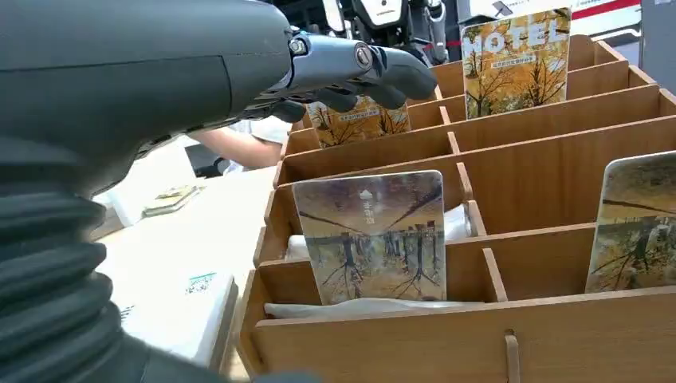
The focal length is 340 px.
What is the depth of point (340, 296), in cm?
13.8
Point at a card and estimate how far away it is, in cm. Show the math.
Location: (370, 233)
Opposite edges: (305, 240), (444, 234)
Apparent size = √((444 − 305)² + (240 − 234)²) = 139 px
Real size ≈ 5.0 cm
Depth = focal length × real size / apparent size = 340 × 5.0 / 139 = 12.2 cm
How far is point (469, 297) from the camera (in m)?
0.133
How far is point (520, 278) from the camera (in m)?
0.127
